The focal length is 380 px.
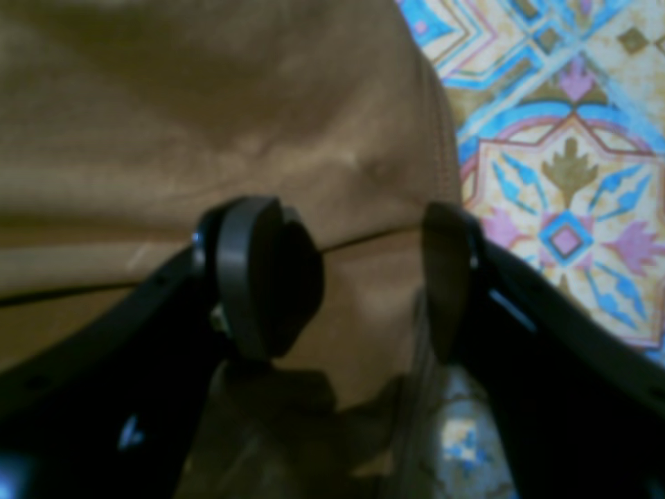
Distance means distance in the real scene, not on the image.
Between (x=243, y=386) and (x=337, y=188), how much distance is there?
0.186ft

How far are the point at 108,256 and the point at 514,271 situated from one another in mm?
103

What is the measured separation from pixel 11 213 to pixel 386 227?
10.1 centimetres

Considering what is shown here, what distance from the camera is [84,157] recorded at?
0.354 feet

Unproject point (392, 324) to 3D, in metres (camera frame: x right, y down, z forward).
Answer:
(0.016, 0.019, 0.098)

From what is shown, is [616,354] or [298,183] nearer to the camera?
[616,354]

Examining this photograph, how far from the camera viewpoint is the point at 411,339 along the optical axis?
0.321ft

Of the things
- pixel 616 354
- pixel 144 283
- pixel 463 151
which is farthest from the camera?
pixel 463 151

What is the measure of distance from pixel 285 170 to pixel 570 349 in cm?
8.7

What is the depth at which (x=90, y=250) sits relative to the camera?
0.106 meters

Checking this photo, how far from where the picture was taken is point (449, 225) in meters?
0.087

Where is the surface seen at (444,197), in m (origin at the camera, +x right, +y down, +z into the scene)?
(0.032, -0.015, 0.109)

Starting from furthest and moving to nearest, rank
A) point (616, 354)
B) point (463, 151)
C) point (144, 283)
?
point (463, 151), point (144, 283), point (616, 354)

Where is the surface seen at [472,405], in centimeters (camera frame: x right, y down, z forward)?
(3.8, 4.2, 10.2)

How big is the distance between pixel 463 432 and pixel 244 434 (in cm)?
5.9

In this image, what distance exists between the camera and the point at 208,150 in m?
0.121

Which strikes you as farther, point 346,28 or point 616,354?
point 346,28

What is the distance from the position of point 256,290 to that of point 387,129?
0.213ft

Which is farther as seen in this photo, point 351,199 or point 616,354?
point 351,199

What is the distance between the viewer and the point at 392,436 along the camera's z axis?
3.79 inches

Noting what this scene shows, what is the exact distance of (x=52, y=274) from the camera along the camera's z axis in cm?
10.4

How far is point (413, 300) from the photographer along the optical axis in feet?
0.324

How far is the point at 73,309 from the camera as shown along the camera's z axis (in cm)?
10.4
